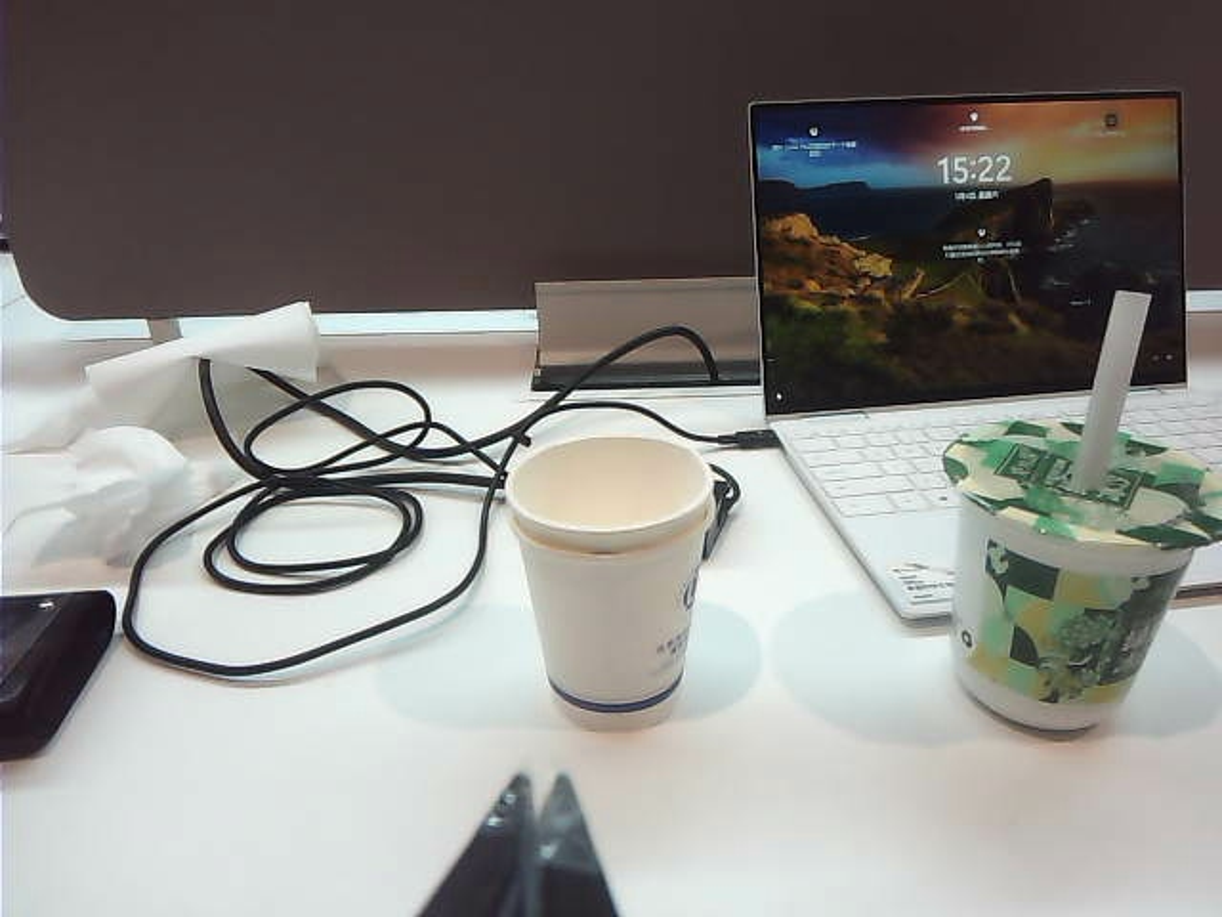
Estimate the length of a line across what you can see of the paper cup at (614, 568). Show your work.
True size ≈ 10.9 cm
Opposite edges: (614, 436), (614, 728)
Size in pixels = 728 − 436 = 292 px
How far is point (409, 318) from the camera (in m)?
0.771
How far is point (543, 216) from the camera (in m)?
0.692
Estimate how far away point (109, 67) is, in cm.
63.5
